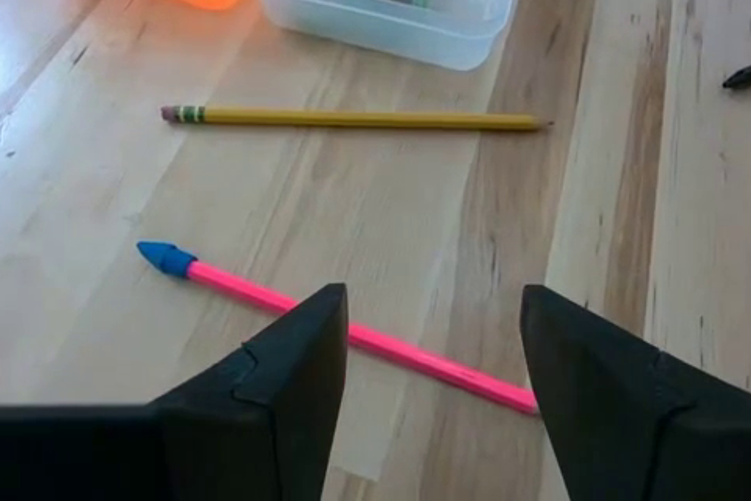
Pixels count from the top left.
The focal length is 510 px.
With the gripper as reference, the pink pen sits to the left.
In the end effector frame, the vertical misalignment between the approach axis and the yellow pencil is 2 centimeters up.
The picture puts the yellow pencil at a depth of 25 centimeters.
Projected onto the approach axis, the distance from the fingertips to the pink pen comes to 8 centimeters.
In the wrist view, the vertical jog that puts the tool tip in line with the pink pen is 5 centimeters down.
